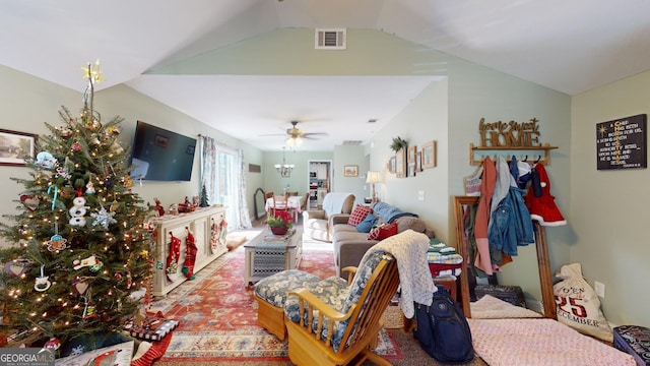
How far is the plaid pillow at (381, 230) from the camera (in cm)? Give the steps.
Endpoints: (367, 237), (397, 227)
Actual span ≈ 37.7 cm
Apparent span = √((397 − 367)² + (237 − 227)²) = 32 px
Focal length ≈ 240 px
Distance from the camera = focal length × actual span ÷ apparent span = 240 × 37.7 ÷ 32 = 282.8 cm
